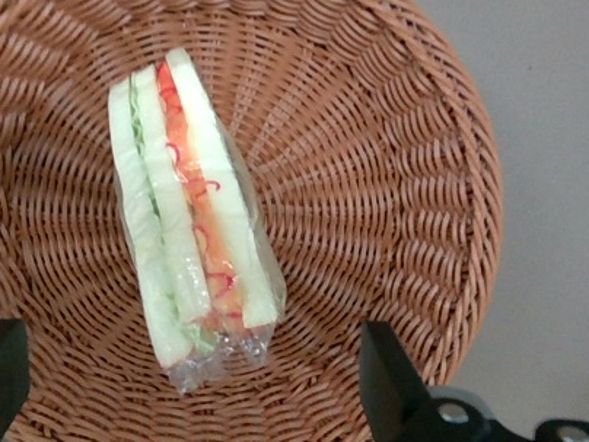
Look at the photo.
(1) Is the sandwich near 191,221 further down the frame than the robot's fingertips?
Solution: no
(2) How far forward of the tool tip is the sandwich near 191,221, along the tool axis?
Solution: approximately 6.1 cm
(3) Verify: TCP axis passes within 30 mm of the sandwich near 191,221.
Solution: yes
